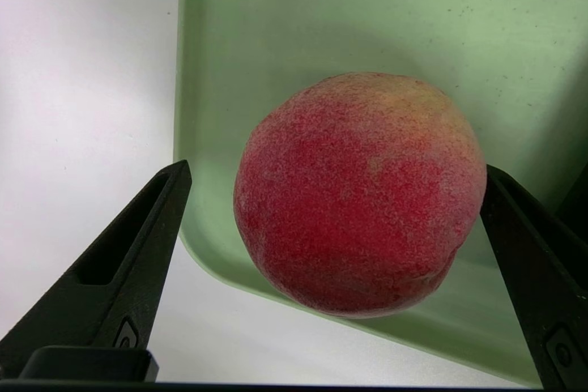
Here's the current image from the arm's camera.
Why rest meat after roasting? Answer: Resting lets the juices redistribute so the meat stays moist when cut.
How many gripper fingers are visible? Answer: There are two gripper fingers visible.
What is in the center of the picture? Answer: Peach
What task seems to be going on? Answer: Grasping a piece of fruit
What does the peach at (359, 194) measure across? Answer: Approximately 0.058 m
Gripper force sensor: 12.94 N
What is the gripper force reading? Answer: The gripper force reading is 12.94 N.
